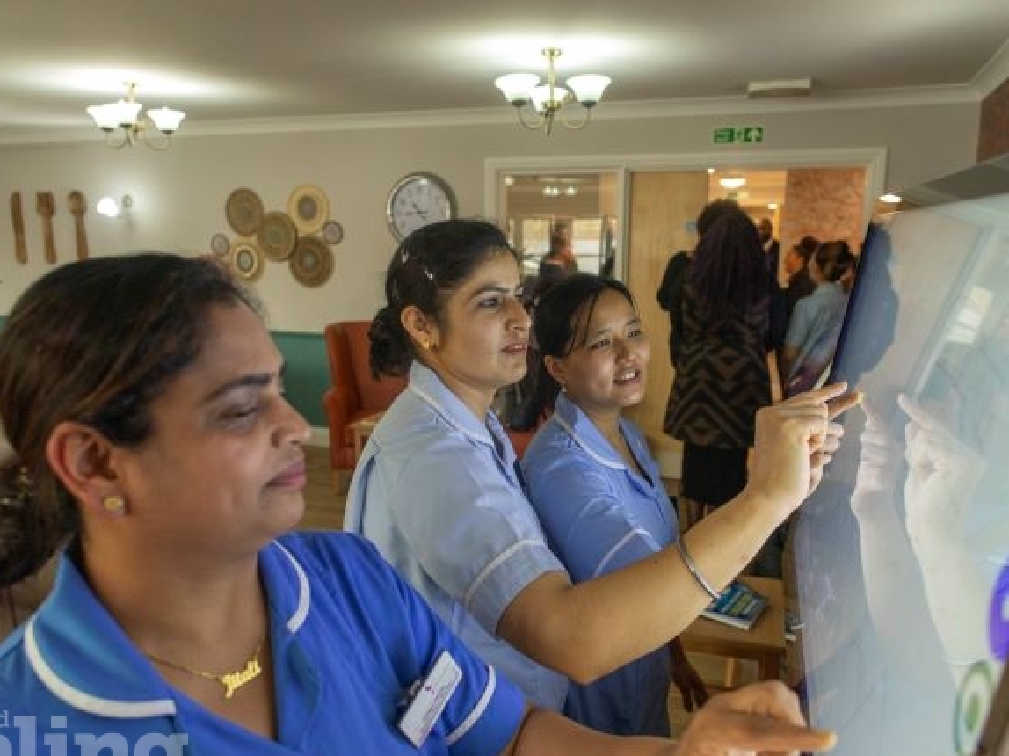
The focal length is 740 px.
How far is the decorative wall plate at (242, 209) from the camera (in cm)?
570.3
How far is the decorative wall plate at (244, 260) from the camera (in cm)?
575.8
